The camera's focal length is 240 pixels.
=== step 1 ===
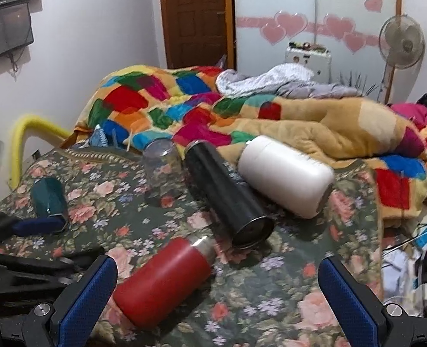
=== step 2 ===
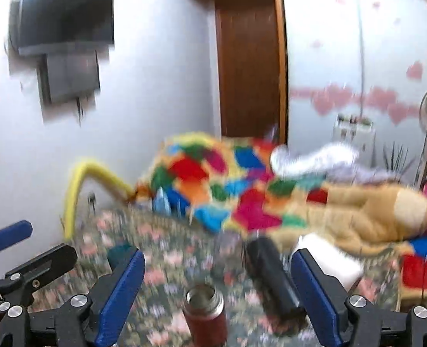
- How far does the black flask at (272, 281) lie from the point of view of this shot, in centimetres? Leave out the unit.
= 38.3
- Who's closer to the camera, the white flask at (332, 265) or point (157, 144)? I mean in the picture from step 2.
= white flask at (332, 265)
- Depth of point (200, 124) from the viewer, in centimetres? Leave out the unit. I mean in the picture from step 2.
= 290.0
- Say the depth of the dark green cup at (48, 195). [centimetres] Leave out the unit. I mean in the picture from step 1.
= 34.8
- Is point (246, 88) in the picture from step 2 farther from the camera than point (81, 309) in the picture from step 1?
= yes
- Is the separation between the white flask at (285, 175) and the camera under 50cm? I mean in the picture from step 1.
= yes
